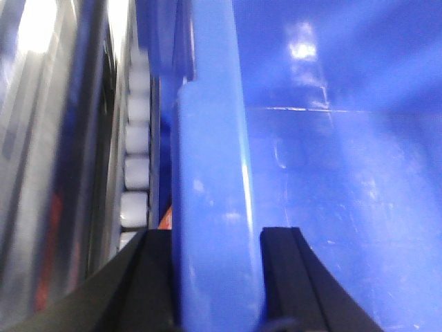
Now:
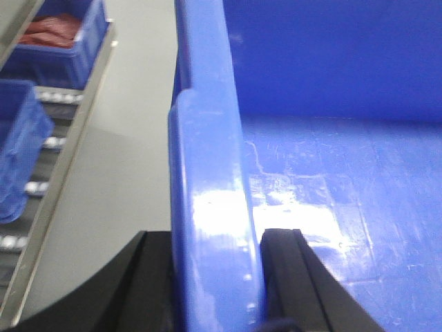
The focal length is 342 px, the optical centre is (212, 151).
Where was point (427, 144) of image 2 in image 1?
out of view
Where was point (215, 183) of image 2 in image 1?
moved
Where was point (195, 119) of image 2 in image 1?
moved
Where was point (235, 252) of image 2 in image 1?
moved
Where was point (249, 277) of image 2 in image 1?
moved
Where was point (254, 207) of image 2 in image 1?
hidden
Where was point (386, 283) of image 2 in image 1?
[416, 314]
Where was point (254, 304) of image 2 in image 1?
moved
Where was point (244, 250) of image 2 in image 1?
moved
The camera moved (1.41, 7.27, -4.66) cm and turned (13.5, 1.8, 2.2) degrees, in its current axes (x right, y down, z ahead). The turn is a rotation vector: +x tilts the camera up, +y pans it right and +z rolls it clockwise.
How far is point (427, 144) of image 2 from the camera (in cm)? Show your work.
In image 1: out of view, so can't triangulate
Depth by eye ≈ 35.3 cm
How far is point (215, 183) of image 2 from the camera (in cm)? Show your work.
In image 1: it moved, so can't triangulate
Depth by eye ≈ 10.0 cm
